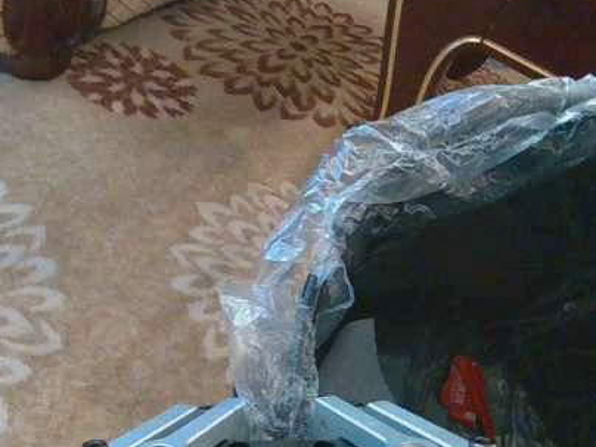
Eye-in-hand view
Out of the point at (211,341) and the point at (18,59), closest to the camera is the point at (211,341).
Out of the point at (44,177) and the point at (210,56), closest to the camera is the point at (44,177).
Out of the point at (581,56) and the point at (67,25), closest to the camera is the point at (581,56).
